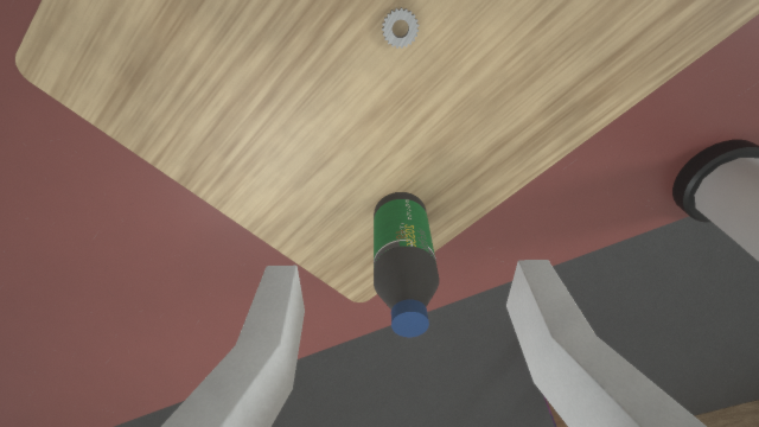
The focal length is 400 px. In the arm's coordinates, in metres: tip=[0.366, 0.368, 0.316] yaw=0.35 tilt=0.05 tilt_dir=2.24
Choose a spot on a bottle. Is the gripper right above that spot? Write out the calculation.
Bottle: pixel (404, 261)
Going straight down, the gripper lands at: (385, 61)
Gap right in the image ≈ 0.014 m
Gap up in the image ≈ -0.138 m
Image right, in the arm's axes = (cos(yaw), sin(yaw)) = (cos(0.35), sin(0.35)) = (0.939, 0.343)
Image up, in the arm's axes = (-sin(yaw), cos(yaw)) = (-0.343, 0.939)
Move = gap right × image right + gap up × image up = 0.014 × (0.939, 0.343) + (-0.138) × (-0.343, 0.939) = (0.060, -0.125) m
Goal = tip + move = (0.366, 0.368) + (0.060, -0.125) = (0.426, 0.243) m
Length of the move = √(0.060² + (-0.125)²) = 0.139 m
Lined up (within 0.02 m)? 0.139 ≥ 0.02, so no
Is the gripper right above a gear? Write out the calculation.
Gear: pixel (394, 18)
Going straight down, the gripper lands at: (385, 61)
Gap right in the image ≈ 0.007 m
Gap up in the image ≈ 0.036 m
Image right, in the arm's axes = (cos(yaw), sin(yaw)) = (cos(0.35), sin(0.35)) = (0.939, 0.343)
Image up, in the arm's axes = (-sin(yaw), cos(yaw)) = (-0.343, 0.939)
Move = gap right × image right + gap up × image up = 0.007 × (0.939, 0.343) + 0.036 × (-0.343, 0.939) = (-0.006, 0.036) m
Goal = tip + move = (0.366, 0.368) + (-0.006, 0.036) = (0.360, 0.404) m
Length of the move = √((-0.006)² + 0.036²) = 0.036 m
Lined up (within 0.02 m)? 0.036 ≥ 0.02, so no
